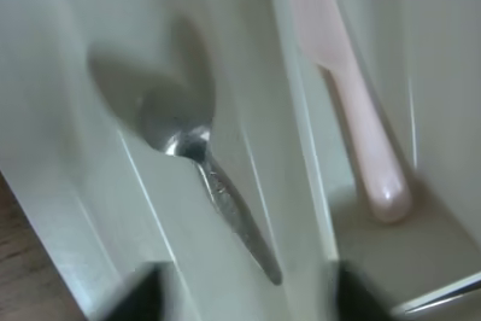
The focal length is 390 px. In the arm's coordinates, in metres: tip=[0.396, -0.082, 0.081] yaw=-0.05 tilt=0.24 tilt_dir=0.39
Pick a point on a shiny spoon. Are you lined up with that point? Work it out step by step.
Shiny spoon: pixel (174, 121)
Where the gripper would land: (207, 150)
Offset right in the image: about -0.014 m
Offset up in the image: about 0.015 m
Image right, in the arm's axes = (cos(yaw), sin(yaw)) = (cos(-0.05), sin(-0.05)) = (0.999, -0.050)
Image up, in the arm's axes = (-sin(yaw), cos(yaw)) = (0.050, 0.999)
Move = offset right * image right + offset up * image up = -0.014 * (0.999, -0.050) + 0.015 * (0.050, 0.999) = (-0.013, 0.016) m
Target = tip + move = (0.396, -0.082) + (-0.013, 0.016) = (0.383, -0.066) m
Length of the move = sqrt((-0.013)^2 + 0.016^2) = 0.021 m
Lined up (within 0.02 m)? 0.021 >= 0.02, so no
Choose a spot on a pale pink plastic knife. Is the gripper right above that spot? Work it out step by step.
Pale pink plastic knife: pixel (321, 31)
Where the gripper would land: (207, 150)
Offset right in the image: about 0.051 m
Offset up in the image: about 0.051 m
Image right, in the arm's axes = (cos(yaw), sin(yaw)) = (cos(-0.05), sin(-0.05)) = (0.999, -0.050)
Image up, in the arm's axes = (-sin(yaw), cos(yaw)) = (0.050, 0.999)
Move = offset right * image right + offset up * image up = 0.051 * (0.999, -0.050) + 0.051 * (0.050, 0.999) = (0.053, 0.048) m
Target = tip + move = (0.396, -0.082) + (0.053, 0.048) = (0.449, -0.034) m
Length of the move = sqrt(0.053^2 + 0.048^2) = 0.072 m
Lined up (within 0.02 m)? 0.072 >= 0.02, so no
